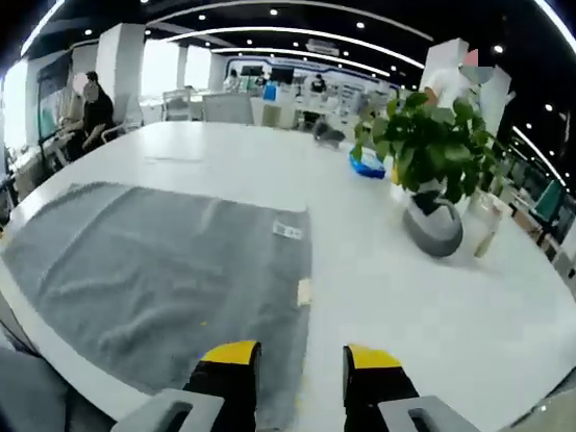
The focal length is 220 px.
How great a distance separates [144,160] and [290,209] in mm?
494

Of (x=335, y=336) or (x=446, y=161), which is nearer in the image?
(x=335, y=336)

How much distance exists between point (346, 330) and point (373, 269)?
0.122m

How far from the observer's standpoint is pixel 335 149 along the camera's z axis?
2.906ft

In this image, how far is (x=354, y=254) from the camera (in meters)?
0.330

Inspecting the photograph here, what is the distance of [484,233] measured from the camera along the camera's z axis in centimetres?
33.4

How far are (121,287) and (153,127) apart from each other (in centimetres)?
109.8

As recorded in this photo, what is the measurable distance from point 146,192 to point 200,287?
0.286 meters

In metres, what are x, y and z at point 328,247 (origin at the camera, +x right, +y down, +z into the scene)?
(0.063, 0.048, 0.336)

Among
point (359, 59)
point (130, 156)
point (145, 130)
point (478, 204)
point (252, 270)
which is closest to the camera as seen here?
point (252, 270)

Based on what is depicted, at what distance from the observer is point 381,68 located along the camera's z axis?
4797 mm

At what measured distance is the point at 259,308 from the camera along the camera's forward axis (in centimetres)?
22.7

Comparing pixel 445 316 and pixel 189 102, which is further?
pixel 189 102

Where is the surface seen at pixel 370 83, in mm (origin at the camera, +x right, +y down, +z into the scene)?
(2239, -3824, 5122)

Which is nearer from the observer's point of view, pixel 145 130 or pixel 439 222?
pixel 439 222

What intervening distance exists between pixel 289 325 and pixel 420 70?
6.651 metres

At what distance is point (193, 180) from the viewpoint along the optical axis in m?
0.468

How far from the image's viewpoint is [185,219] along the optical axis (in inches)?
13.59

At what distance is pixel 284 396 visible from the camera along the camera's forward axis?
0.147 metres

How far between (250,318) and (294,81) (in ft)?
19.046

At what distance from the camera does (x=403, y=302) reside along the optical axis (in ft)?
0.839

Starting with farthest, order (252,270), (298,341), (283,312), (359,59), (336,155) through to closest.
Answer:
(359,59) > (336,155) > (252,270) > (283,312) > (298,341)

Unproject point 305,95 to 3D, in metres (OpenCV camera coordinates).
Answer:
(0.236, -1.771, 2.861)
